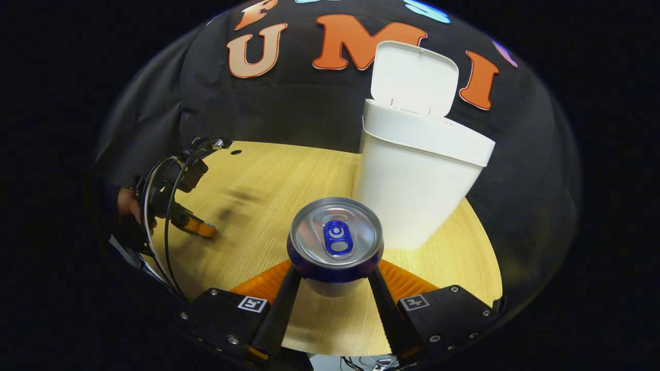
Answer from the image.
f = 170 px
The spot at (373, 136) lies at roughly 179 mm from the camera.
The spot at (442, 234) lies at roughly 347 mm from the camera.
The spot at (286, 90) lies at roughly 489 mm from the camera.
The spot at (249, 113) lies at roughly 581 mm from the camera.
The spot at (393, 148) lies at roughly 177 mm from the camera.
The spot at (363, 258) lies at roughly 85 mm from the camera.
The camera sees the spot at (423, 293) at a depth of 65 mm.
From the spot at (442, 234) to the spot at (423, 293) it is 376 mm.
